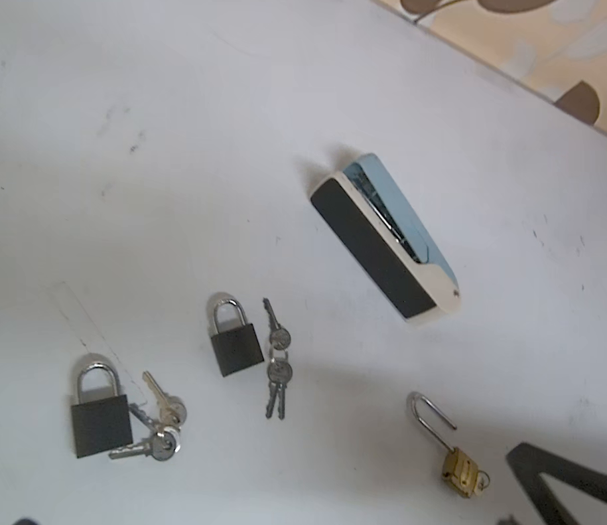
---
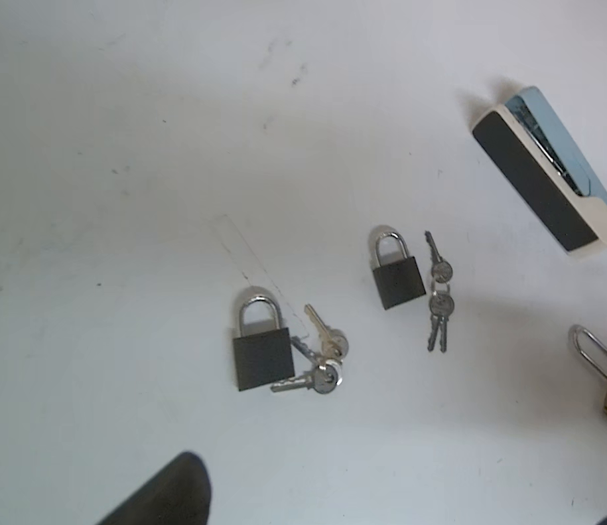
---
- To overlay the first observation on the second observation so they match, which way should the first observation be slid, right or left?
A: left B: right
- B
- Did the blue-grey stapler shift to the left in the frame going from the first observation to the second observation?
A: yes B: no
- B
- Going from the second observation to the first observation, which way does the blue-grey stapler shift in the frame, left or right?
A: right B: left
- B
